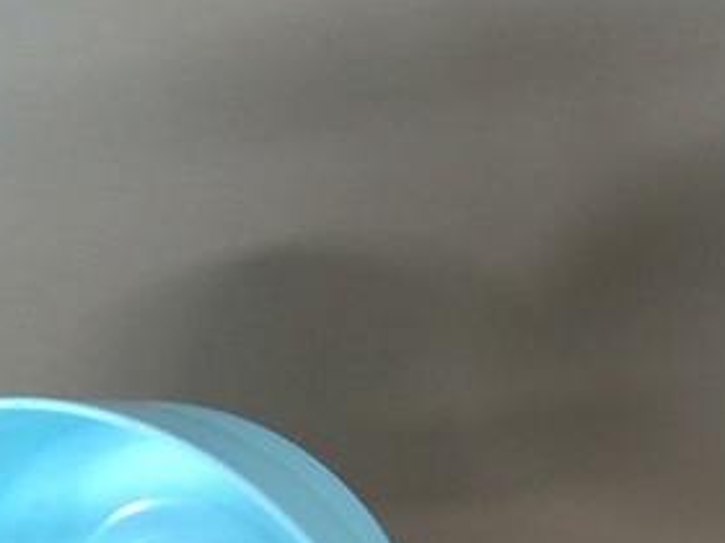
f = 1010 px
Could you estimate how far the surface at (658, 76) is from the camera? ~253mm
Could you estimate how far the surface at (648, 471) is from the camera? ~286mm
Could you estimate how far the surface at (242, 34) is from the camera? ~285mm
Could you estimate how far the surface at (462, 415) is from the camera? ~301mm
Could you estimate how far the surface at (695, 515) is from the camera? ~286mm
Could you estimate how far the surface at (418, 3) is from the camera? ~267mm
